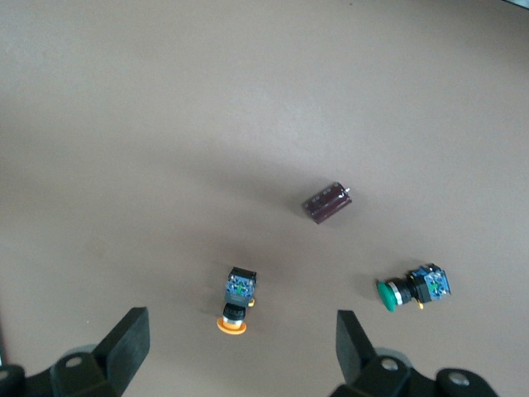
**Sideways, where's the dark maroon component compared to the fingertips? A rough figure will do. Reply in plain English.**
8 cm to the right, more or less.

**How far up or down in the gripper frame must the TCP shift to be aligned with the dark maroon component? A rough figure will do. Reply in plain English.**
Roughly 3 cm up.

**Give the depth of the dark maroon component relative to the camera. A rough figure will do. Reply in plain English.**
Estimated at 38 cm.

